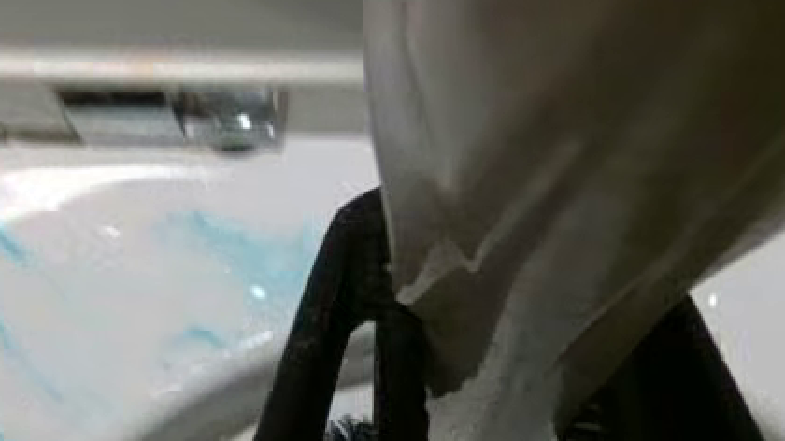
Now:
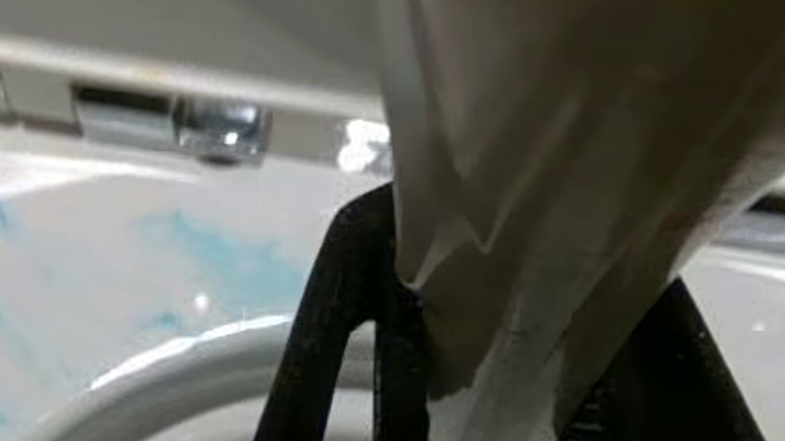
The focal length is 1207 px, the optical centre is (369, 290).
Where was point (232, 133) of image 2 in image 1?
[245, 117]
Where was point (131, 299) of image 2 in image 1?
[158, 316]
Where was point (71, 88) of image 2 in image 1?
[58, 95]
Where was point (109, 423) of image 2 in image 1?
out of view
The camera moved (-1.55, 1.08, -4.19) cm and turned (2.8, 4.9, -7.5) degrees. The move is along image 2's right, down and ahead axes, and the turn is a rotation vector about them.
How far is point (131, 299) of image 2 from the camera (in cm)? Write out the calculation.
Same point in image 1: (158, 316)
Lens distortion: small
Without the rotation = (158, 316) rotated by (-2.8, -4.9, 7.5) degrees = (44, 341)
Disparity in x = 44 - 131 = -87 px
Pixels from centre = 44 - 369 = -325 px
Depth = (focal length × move right - pixels from centre × move ahead) / disparity = (1207 × (-1.55) - (-325) × (-4.19)) / (-87) = (-1870.85 - 1361.75) / (-87) = -3232.6 / (-87) = 37.2 cm
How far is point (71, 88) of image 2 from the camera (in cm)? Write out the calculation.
Same point in image 1: (58, 95)
Lens distortion: small
Without the rotation = (58, 95) rotated by (-2.8, -4.9, 7.5) degrees = (-27, 105)
Disparity in x = -27 - 71 = -98 px
Pixels from centre = -27 - 369 = -396 px
Depth = (focal length × move right - pixels from centre × move ahead) / disparity = (1207 × (-1.55) - (-396) × (-4.19)) / (-98) = (-1870.85 - 1659.24) / (-98) = -3530.09 / (-98) = 36.0 cm
